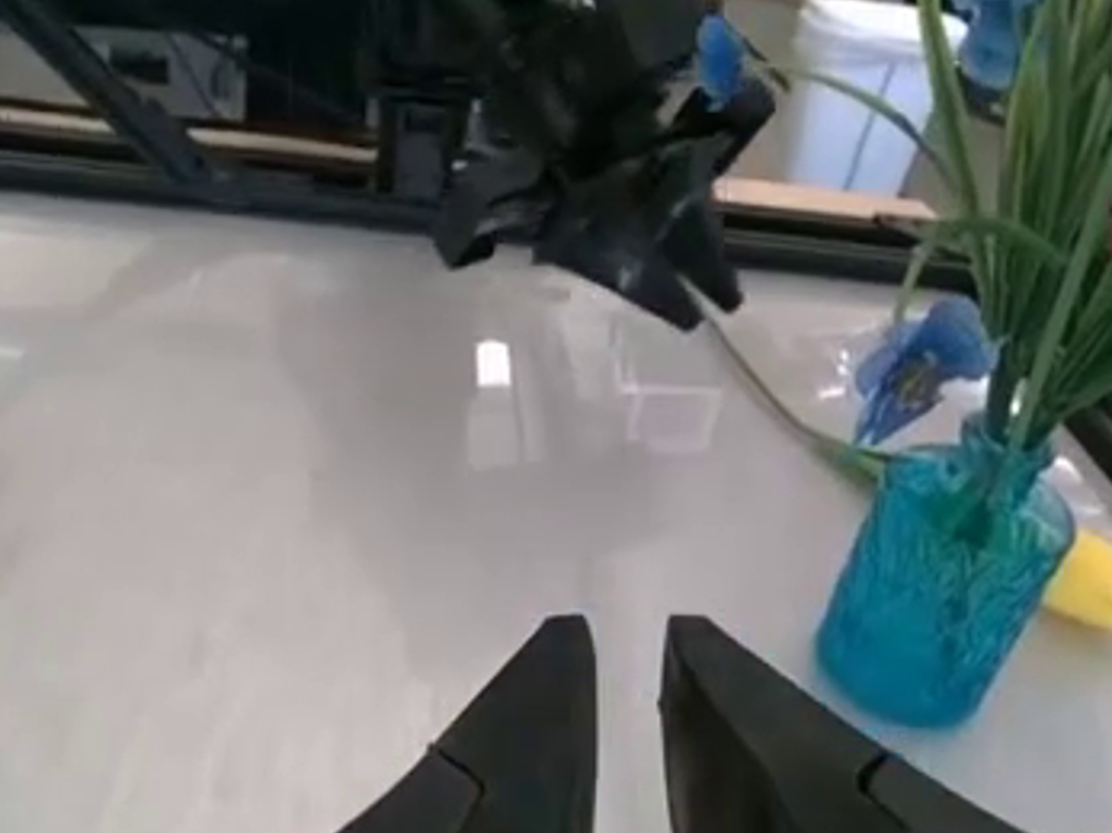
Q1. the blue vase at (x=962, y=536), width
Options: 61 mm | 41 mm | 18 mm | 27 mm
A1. 61 mm

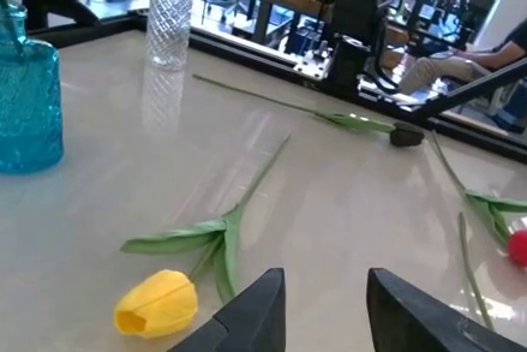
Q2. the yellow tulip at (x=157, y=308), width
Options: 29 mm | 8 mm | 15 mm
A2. 29 mm

